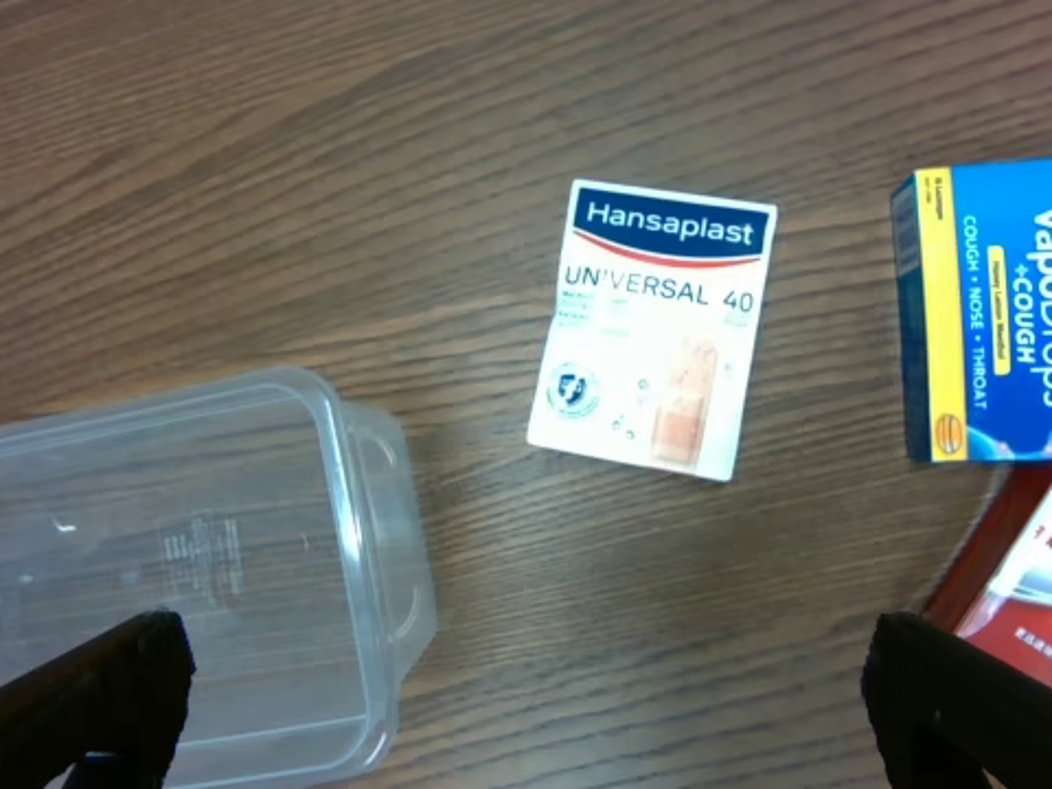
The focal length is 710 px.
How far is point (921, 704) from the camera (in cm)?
8.1
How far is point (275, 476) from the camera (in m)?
0.331
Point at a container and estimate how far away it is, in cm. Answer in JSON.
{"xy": [209, 500], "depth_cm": 33.6}
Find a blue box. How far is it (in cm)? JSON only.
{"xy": [1028, 237], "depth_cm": 25.8}
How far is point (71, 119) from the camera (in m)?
0.363
